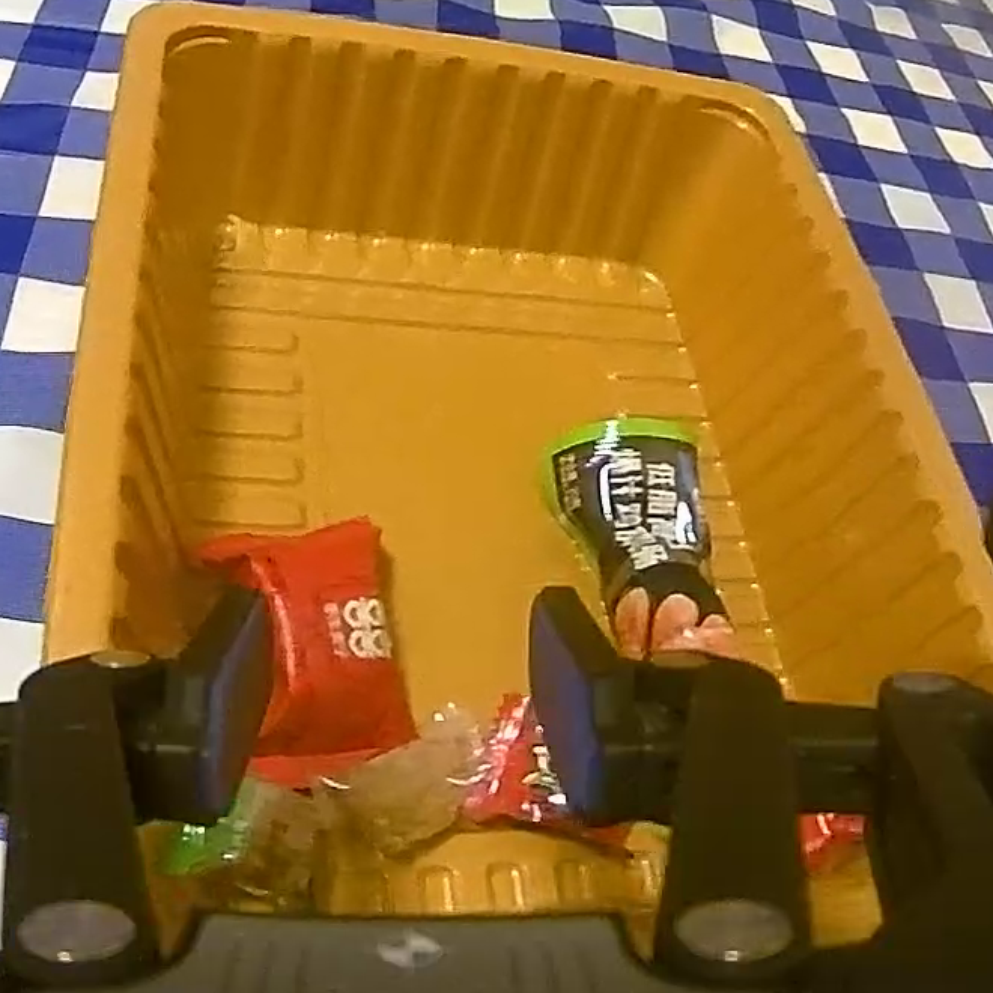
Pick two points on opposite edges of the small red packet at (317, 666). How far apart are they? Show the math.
Real size ≈ 5.5 cm
Endpoints: (284, 536), (344, 768)
Size in pixels = √((344 - 284)² + (768 - 536)²) = 240 px
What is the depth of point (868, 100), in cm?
50.0
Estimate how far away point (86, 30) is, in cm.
41.6
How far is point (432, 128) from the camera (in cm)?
34.9
